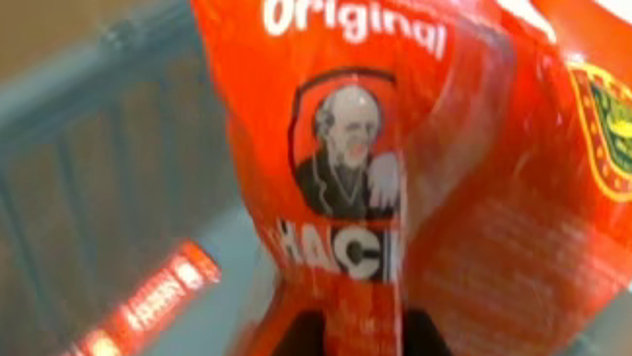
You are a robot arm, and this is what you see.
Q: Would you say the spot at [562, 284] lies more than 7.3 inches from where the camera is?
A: no
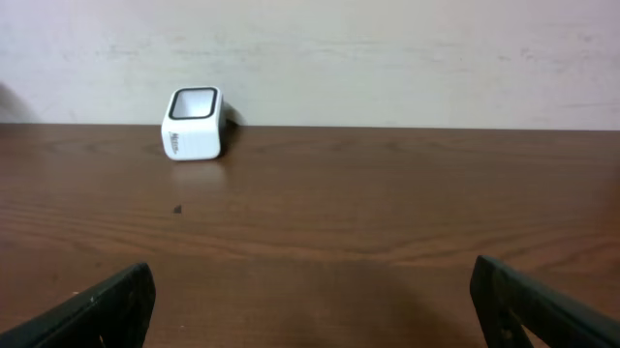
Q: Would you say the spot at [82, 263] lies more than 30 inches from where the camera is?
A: no
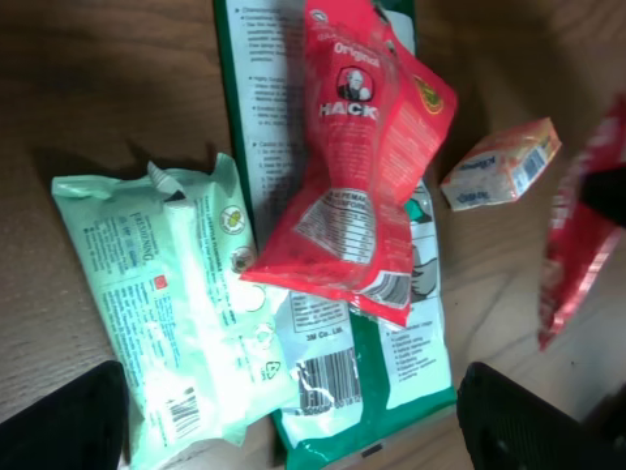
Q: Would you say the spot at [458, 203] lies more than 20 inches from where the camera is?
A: no
